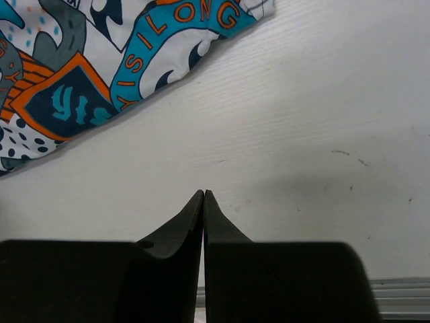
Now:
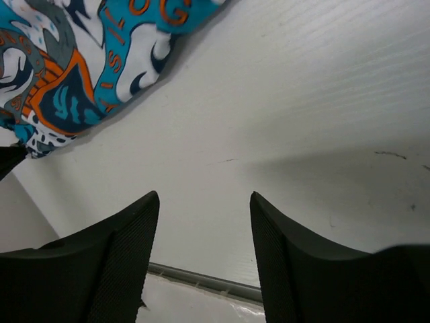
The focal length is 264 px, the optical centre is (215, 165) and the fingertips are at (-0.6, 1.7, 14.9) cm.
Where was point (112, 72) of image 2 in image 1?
[130, 72]
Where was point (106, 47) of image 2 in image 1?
[126, 51]
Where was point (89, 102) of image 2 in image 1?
[104, 100]
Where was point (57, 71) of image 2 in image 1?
[45, 73]
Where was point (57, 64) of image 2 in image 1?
[45, 66]
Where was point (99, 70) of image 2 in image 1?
[112, 71]
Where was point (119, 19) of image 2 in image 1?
[160, 25]
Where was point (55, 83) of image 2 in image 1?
[45, 84]
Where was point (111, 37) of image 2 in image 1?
[138, 42]
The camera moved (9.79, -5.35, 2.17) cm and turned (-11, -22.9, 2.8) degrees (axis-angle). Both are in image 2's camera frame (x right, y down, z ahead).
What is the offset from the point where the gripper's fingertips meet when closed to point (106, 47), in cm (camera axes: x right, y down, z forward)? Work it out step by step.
Match in image 1: (126, 51)
Lens distortion: small
With the camera's turn undone = (126, 51) rotated by (11, 22.9, -2.8) degrees = (225, -4)
Disparity in x = 225 - 106 = 119 px
Pixels from centre = 225 - 215 = 10 px
Depth = (focal length * move right - pixels from centre * move ahead) / disparity = (264 * 9.79 - 10 * 2.17) / 119 = (2584.56 - 21.7) / 119 = 2562.86 / 119 = 21.5 cm
Right of the camera ~ -9.0 cm
Down from the camera ~ -9.7 cm
From the fingertips = (right, down, depth) - fingertips = (-9.0, -9.7, 21.5) - (-0.6, 1.7, 14.9) = (-8.4, -11.4, 6.6) cm
Between the fingers? no
